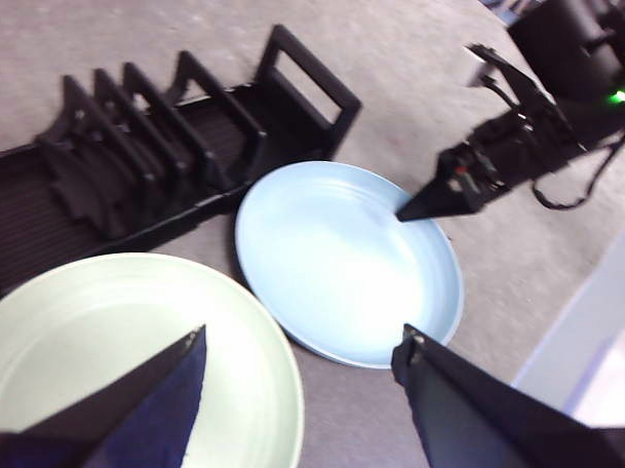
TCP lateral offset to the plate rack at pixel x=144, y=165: Left: 4.1 in
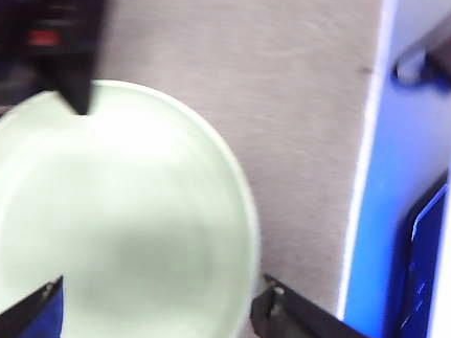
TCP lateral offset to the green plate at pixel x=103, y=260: Left: 1.5 in
